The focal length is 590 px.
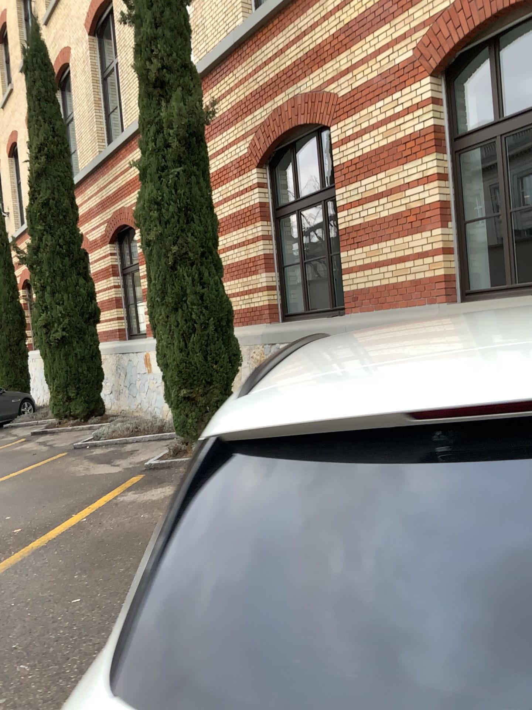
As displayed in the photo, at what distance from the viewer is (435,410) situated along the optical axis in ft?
2.53

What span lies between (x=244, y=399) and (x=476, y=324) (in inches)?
21.9

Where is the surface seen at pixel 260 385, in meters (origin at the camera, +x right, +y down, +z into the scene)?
(-0.01, 0.07, 1.15)

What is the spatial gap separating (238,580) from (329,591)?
0.43 ft

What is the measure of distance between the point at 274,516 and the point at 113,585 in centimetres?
338

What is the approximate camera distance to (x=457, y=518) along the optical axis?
718mm

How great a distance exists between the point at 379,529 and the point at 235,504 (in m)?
0.23

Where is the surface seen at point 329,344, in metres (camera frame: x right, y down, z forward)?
(0.16, -0.01, 1.43)

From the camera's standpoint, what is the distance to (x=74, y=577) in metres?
4.04

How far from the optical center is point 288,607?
2.39 ft

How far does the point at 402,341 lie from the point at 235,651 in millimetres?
698

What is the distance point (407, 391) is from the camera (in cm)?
83

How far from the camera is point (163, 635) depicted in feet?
2.59

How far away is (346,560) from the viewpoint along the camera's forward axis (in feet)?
2.41

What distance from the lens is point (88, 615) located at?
3.42 m

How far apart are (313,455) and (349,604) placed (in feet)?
0.76

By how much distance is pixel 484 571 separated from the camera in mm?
670

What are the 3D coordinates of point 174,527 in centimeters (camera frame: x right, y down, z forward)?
(-14, 28, 92)
